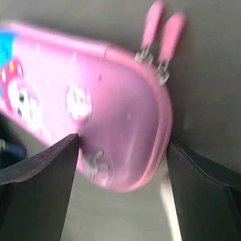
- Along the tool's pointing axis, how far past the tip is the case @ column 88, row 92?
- Around 0.4 in.
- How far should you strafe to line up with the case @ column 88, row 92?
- 0.8 in left.
